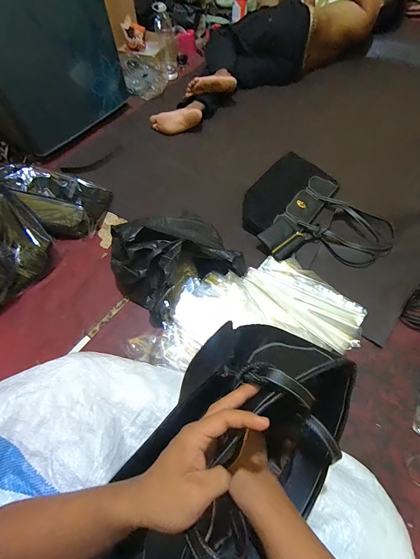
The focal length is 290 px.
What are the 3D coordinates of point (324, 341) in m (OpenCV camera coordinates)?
(0.296, 0.161, 0.758)

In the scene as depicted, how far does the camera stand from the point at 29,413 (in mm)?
465

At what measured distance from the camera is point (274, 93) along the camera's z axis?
4.955ft

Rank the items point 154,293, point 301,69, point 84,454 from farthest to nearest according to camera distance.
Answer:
point 301,69 → point 154,293 → point 84,454

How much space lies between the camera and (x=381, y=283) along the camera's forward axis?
2.786ft

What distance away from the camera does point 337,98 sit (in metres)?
1.509

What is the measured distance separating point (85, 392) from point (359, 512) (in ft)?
1.482

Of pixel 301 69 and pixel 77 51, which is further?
pixel 301 69

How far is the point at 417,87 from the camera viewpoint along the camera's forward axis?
1542 millimetres

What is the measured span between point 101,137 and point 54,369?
123.0 centimetres

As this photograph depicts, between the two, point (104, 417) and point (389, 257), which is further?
point (389, 257)

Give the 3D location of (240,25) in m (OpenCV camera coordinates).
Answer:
(0.157, -1.316, 1.512)

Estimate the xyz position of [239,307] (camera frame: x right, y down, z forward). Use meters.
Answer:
(0.078, 0.073, 0.776)

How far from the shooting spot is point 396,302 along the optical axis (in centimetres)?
81.4

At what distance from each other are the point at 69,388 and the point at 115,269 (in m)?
0.416

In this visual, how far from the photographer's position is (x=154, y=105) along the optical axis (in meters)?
1.419

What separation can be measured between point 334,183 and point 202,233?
0.571m

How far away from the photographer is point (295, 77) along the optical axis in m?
1.626

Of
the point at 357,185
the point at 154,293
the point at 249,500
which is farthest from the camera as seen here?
the point at 357,185

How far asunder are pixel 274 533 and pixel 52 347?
2.712ft

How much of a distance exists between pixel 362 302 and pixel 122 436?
27.99 inches

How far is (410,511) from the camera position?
0.579 m

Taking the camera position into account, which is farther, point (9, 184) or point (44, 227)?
point (9, 184)
